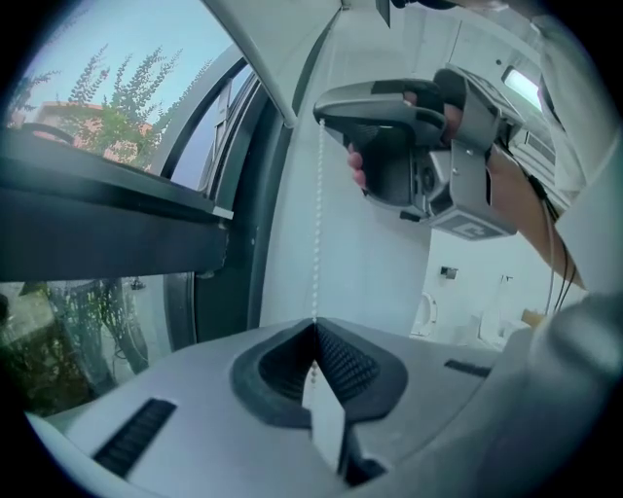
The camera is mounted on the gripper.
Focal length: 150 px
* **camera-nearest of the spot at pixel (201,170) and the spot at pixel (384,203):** spot at pixel (384,203)
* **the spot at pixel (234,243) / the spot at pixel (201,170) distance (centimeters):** 17.7
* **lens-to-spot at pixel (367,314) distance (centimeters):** 18.7
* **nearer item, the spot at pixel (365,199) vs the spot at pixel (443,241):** spot at pixel (365,199)
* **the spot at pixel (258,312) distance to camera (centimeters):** 21.7
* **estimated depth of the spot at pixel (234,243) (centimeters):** 20.1
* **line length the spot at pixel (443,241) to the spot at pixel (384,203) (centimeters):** 198.9
